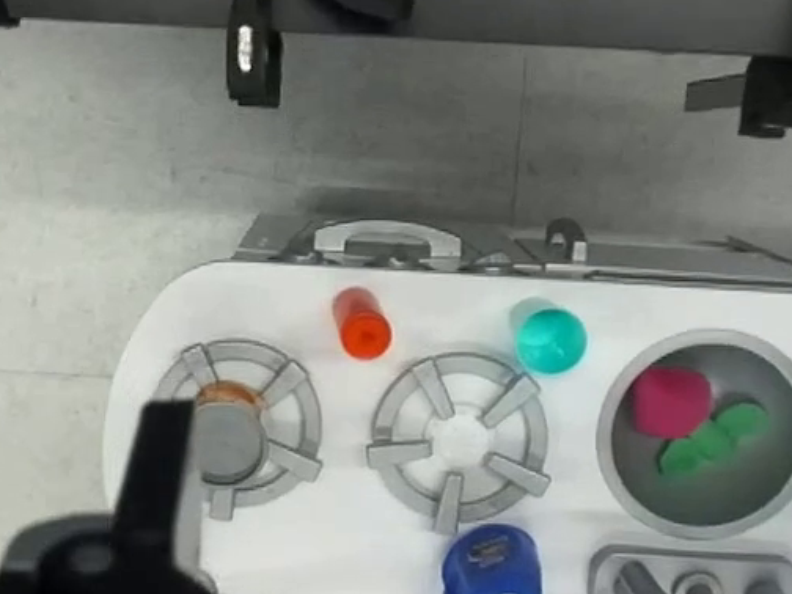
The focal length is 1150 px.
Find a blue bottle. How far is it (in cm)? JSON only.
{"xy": [492, 575], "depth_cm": 84.3}
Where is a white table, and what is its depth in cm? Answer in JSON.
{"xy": [341, 569], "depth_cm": 90.6}
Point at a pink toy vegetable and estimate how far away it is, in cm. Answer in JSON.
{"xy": [671, 401], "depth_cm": 86.2}
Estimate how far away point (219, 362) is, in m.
0.877
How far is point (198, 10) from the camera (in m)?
0.547
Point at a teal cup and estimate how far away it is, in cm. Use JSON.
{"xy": [550, 337], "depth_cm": 82.3}
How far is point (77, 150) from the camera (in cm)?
132.7
